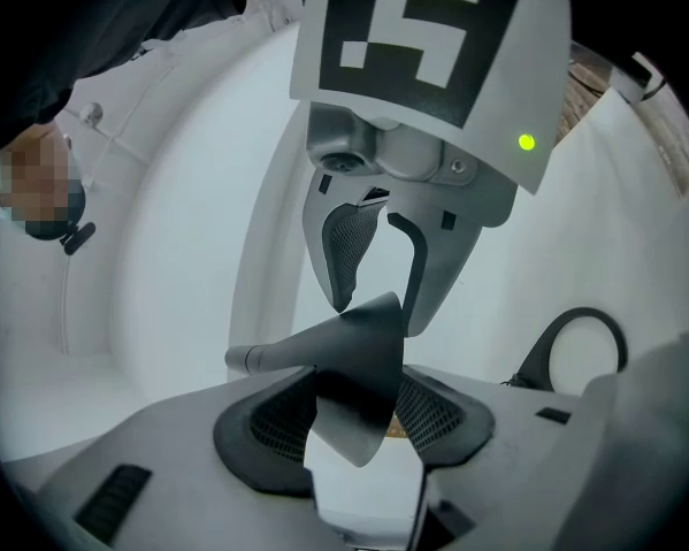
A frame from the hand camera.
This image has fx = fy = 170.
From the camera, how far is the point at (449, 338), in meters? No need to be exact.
0.54 meters
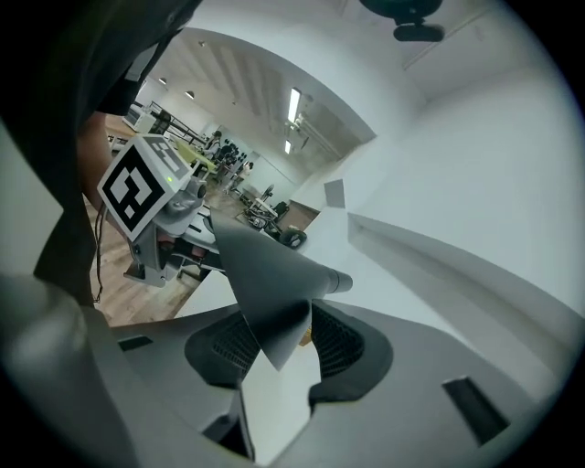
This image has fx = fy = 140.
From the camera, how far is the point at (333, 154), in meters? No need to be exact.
2.96 meters
